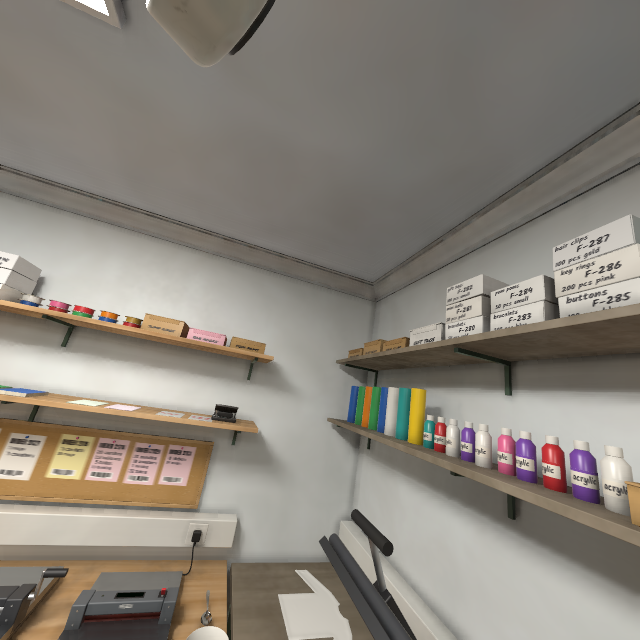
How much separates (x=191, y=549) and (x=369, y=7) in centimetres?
201.1

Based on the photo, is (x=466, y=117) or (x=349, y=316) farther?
(x=349, y=316)

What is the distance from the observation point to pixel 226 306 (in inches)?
61.12

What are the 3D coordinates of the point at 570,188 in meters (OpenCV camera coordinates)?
(0.757, -0.398, 0.808)

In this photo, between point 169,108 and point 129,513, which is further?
point 129,513

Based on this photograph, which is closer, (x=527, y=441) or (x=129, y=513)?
(x=527, y=441)

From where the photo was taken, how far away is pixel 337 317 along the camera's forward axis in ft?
5.80

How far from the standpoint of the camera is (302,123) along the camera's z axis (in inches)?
32.56

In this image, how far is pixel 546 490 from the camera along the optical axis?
0.56m

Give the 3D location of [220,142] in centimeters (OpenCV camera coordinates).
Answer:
(-35.1, -62.7, 94.3)

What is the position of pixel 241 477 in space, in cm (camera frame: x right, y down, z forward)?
(-41.0, 82.2, 139.4)

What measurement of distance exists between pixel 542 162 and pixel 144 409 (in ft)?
5.82

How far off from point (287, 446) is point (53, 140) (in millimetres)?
1731

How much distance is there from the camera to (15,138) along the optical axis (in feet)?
3.58

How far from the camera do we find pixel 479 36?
57.6 centimetres

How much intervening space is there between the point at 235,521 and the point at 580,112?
1.93 m

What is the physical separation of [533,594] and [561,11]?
1.31m

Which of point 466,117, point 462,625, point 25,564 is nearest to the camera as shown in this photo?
point 466,117

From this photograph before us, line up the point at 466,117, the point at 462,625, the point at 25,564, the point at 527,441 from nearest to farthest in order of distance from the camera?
the point at 527,441 → the point at 466,117 → the point at 462,625 → the point at 25,564

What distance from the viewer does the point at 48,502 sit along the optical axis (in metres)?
1.14

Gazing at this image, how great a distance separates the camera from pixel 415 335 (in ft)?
3.41

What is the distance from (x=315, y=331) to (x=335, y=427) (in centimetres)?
59.4

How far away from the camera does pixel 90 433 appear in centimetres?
122.6
